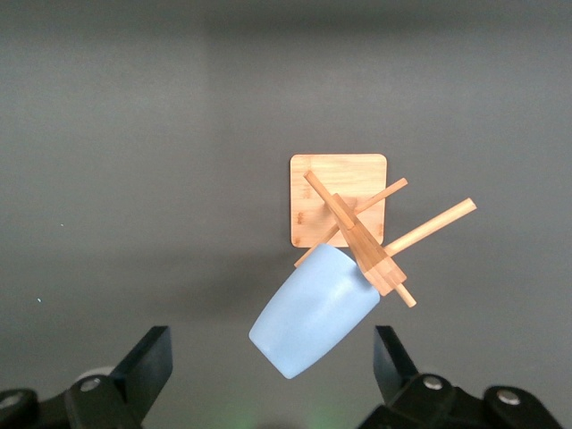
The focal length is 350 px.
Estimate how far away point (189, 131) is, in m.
0.58
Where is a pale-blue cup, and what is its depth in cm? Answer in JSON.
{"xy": [320, 303], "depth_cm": 28.4}
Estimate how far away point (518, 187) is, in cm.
59.4
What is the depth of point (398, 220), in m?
0.61
